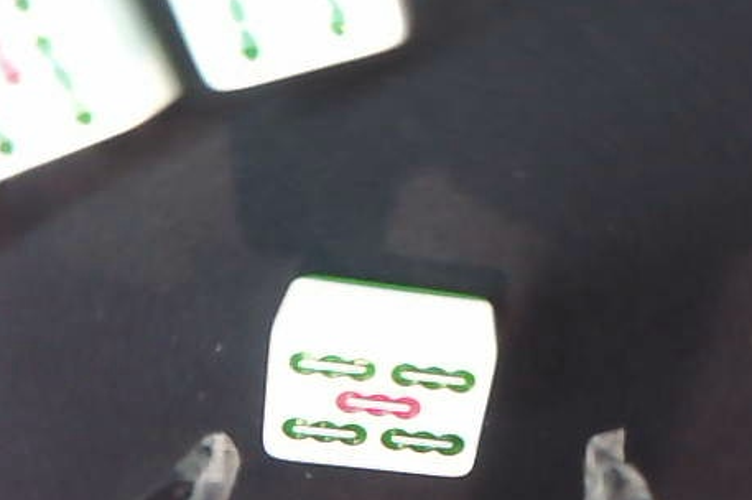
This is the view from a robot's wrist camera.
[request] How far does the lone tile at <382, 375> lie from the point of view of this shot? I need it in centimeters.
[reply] 14.8 centimeters
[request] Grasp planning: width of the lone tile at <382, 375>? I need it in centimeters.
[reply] 4.5 centimeters
